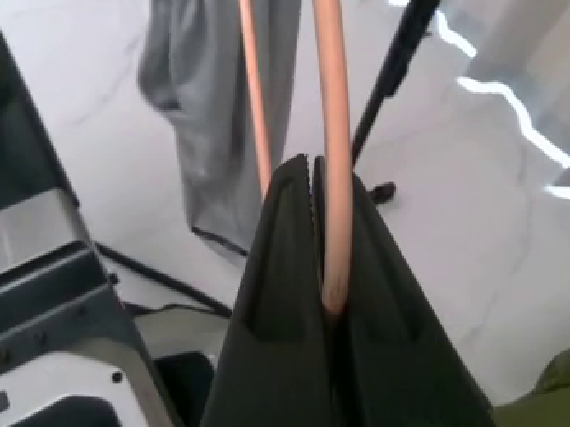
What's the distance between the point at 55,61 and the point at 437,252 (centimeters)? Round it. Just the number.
113
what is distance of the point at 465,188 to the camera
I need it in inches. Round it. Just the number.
57
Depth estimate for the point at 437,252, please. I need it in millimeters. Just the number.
1335
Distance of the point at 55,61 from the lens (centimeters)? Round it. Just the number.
141
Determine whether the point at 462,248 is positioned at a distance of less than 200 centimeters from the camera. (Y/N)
Y
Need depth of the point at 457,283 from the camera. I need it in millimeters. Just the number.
1302
